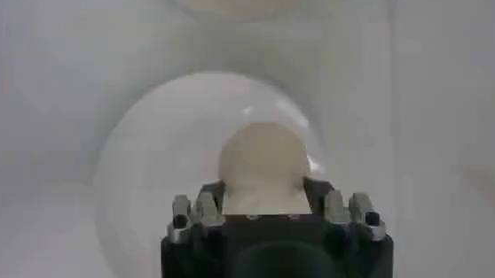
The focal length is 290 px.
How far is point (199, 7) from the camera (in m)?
0.39
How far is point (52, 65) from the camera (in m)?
0.33
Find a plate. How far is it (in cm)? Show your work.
Pixel: (145, 173)
Edge pixels: (96, 223), (285, 95)
Span in the image = sqrt((285 - 96)^2 + (223 - 95)^2) = 228 px
True span ≈ 28.4 cm
Depth = focal length * true span / span in the image = 290 * 28.4 / 228 = 36.1 cm
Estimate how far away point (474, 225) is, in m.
0.39
